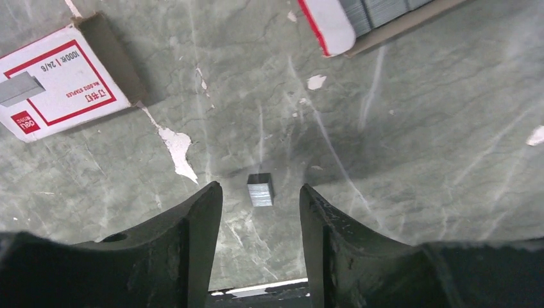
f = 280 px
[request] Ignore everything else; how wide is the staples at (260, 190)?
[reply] approx. 0.015 m
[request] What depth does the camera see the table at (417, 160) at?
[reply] approx. 0.140 m
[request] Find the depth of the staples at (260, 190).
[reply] approx. 0.154 m
